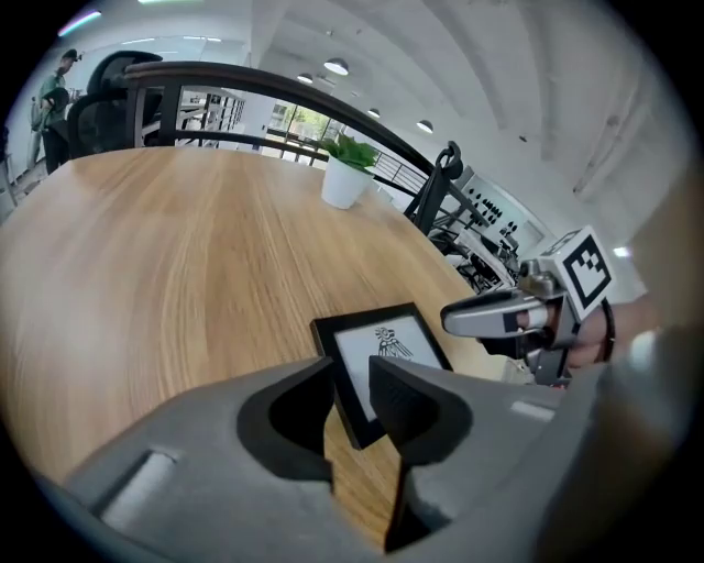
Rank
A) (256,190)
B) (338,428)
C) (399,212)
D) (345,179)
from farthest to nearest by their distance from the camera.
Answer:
(399,212) → (345,179) → (256,190) → (338,428)

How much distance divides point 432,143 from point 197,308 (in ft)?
22.25

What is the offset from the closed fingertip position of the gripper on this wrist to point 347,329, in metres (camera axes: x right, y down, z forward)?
(-0.012, -0.003, 0.050)

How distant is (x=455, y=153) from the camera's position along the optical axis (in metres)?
0.61

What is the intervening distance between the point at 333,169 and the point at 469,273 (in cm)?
334.9

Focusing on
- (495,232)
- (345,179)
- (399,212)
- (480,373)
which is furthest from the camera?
(495,232)

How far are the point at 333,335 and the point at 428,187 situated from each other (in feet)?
2.70

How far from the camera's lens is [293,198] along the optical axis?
30.9 cm

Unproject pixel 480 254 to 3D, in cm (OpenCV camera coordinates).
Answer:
(138.2, -25.4, 151.2)

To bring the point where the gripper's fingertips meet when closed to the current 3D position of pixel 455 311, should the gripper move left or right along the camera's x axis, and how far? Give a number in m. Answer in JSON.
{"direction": "right", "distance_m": 0.102}

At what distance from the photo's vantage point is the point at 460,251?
109.8 cm

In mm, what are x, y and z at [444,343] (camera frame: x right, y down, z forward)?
(145, 102, 228)

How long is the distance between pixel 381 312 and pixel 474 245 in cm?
190.1

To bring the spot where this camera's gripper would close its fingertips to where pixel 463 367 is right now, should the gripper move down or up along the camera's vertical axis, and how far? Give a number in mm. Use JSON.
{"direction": "down", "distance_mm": 86}

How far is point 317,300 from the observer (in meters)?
0.18

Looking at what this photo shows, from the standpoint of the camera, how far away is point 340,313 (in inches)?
7.16

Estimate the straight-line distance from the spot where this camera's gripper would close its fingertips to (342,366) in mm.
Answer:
36

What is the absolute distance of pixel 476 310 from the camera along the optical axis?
13.7cm

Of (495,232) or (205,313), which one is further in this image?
(495,232)

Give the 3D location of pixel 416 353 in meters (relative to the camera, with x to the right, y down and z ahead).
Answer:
(0.075, 0.087, 0.174)

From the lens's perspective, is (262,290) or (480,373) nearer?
(262,290)

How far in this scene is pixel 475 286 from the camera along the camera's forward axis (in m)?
2.67

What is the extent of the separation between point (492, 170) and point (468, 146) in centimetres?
106.3

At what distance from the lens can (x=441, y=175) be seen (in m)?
0.71

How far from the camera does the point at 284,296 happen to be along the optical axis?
0.16 metres

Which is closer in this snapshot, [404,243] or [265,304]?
[265,304]

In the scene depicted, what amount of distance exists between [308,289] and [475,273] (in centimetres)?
340.8
